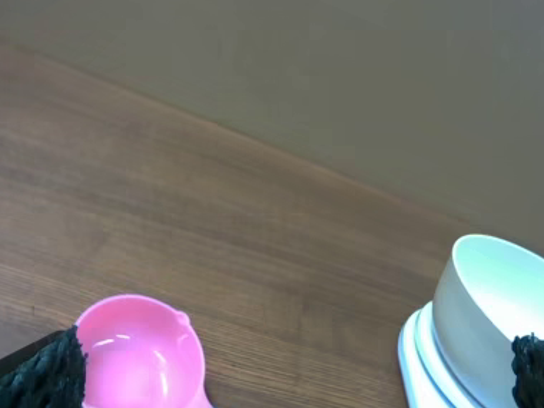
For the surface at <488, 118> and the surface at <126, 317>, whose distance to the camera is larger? the surface at <488, 118>
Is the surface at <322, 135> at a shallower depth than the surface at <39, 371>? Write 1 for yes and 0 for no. 0
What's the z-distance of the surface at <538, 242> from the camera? 68.1 centimetres
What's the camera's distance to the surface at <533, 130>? 59.5 centimetres
